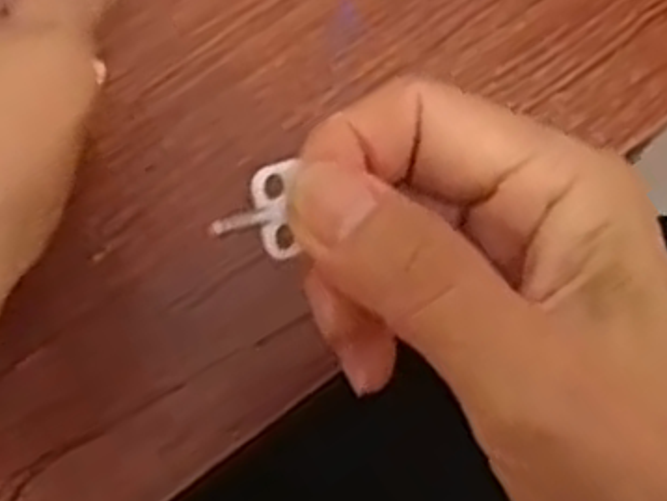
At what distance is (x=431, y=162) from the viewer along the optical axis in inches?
10.10

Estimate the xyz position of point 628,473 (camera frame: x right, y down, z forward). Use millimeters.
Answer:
(55, 41, 232)

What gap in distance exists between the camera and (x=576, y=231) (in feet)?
0.800

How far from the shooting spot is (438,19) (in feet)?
1.248

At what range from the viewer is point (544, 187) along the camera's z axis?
247 millimetres

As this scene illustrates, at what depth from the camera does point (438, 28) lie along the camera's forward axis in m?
0.379

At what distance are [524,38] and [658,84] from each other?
4.5cm

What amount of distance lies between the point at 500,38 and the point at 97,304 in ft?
0.488

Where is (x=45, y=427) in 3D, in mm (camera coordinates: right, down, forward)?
(-76, 47, 327)

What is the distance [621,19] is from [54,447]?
217mm

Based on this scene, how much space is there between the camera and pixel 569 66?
0.377 meters

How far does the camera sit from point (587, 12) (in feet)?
1.260

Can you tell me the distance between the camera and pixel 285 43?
1.225 ft

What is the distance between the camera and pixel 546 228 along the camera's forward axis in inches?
9.70

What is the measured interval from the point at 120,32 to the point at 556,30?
0.137m

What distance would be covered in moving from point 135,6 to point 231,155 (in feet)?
0.193

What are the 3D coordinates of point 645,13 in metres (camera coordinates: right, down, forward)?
(0.101, -0.077, 0.388)

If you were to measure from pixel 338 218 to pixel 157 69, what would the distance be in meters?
0.158
